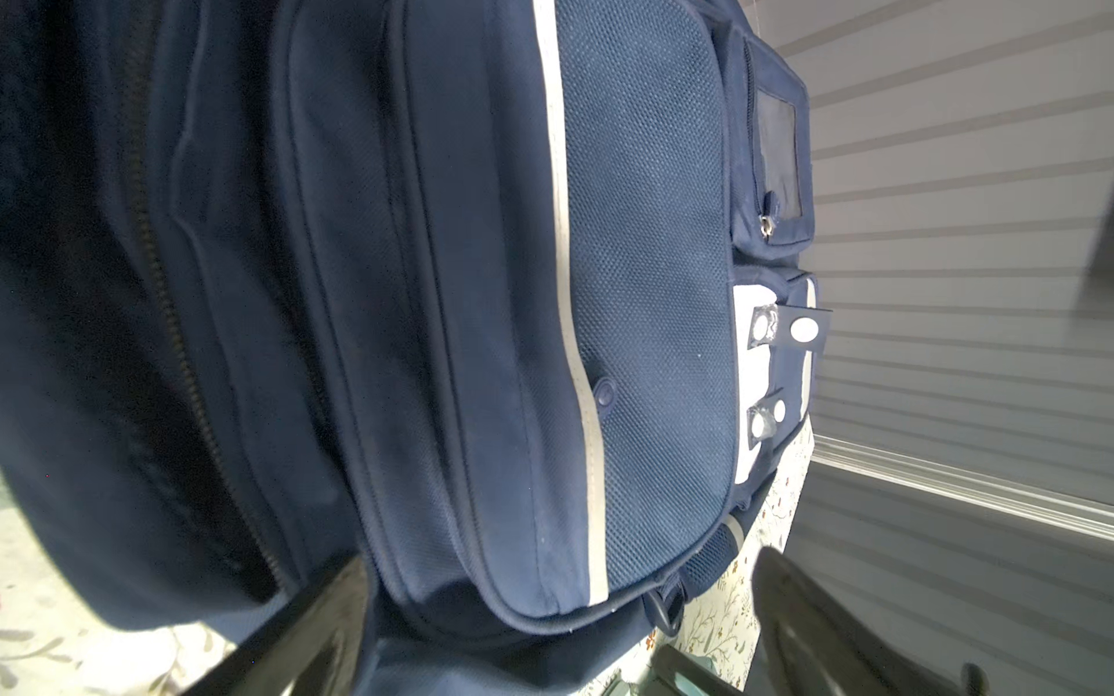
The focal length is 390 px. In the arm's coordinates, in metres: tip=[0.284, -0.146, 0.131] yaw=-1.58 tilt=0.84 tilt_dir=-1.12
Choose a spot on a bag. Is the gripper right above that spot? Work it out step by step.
Bag: pixel (408, 305)
Where the gripper would land: (474, 518)
Offset right in the picture ~ -0.012 m
Offset up in the picture ~ 0.060 m
Picture right, in the arm's axes = (cos(yaw), sin(yaw)) = (cos(-1.58), sin(-1.58)) = (-0.009, -1.000)
Picture up, in the arm's axes = (-sin(yaw), cos(yaw)) = (1.000, -0.009)
Move = offset right * picture right + offset up * picture up = -0.012 * (-0.009, -1.000) + 0.060 * (1.000, -0.009) = (0.060, 0.011) m
Target = tip + move = (0.284, -0.146) + (0.060, 0.011) = (0.344, -0.135) m
Length of the move = sqrt(0.060**2 + 0.011**2) = 0.061 m
Lined up (within 0.02 m)? 0.061 >= 0.02, so no
